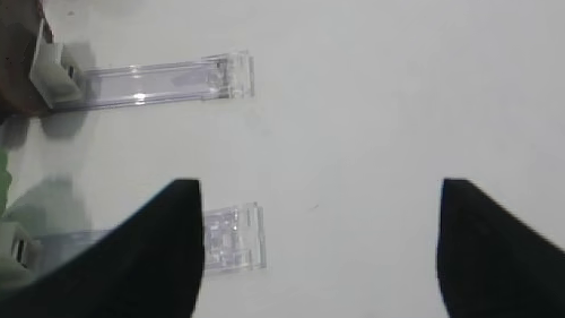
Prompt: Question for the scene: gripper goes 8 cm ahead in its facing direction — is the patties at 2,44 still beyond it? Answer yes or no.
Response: yes

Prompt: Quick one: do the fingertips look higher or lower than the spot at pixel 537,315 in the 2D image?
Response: The fingertips are higher in the 2D image.

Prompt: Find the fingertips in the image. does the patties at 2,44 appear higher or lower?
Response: In the image, the patties at 2,44 appears higher than the fingertips.

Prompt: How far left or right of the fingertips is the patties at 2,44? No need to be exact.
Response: That's 16 cm left.

